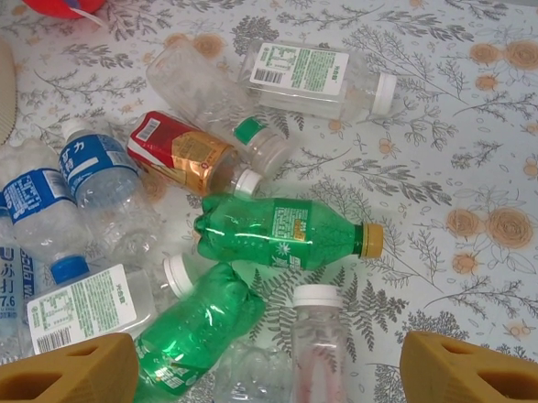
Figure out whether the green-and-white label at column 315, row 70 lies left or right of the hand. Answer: right
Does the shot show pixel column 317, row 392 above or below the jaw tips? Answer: below
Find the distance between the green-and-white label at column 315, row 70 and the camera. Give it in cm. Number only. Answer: 36
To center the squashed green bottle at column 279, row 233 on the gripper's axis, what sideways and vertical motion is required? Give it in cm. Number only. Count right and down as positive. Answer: +1, +7
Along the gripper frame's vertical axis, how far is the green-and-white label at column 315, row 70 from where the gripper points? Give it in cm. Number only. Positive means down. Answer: -5
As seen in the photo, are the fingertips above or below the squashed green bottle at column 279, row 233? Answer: below
